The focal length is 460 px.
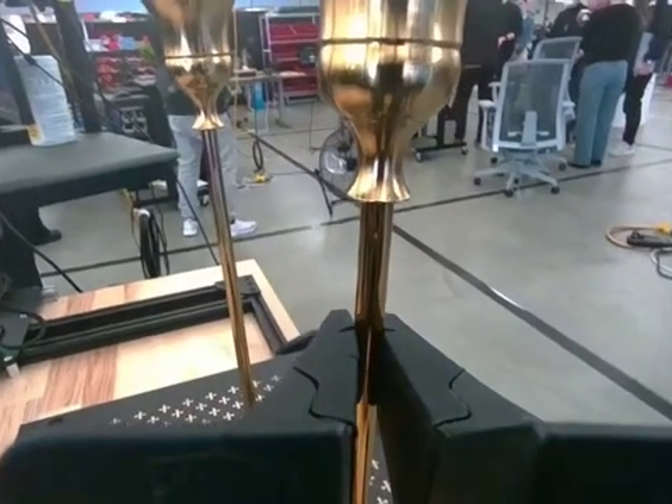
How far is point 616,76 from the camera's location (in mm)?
3682

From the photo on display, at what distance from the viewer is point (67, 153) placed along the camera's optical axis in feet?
3.49

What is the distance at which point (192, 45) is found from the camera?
15.2cm

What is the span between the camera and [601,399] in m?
1.62

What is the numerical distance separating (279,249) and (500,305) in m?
1.33

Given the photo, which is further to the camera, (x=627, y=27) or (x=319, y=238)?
(x=627, y=27)

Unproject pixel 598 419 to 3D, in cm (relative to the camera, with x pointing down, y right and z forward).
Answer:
(55.4, 86.8, 153.5)

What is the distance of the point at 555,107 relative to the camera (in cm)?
346.8

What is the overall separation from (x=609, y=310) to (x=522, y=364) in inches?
25.28

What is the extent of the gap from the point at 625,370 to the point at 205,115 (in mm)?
2013

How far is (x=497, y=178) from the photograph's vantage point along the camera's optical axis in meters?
3.97

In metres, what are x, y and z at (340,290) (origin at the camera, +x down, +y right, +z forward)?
(0.198, 0.022, 2.367)

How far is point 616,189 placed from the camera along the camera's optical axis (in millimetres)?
3624

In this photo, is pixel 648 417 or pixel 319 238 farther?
pixel 319 238

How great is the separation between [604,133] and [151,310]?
4277 mm

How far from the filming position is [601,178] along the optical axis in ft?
12.82

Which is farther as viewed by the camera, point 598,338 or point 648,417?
point 598,338
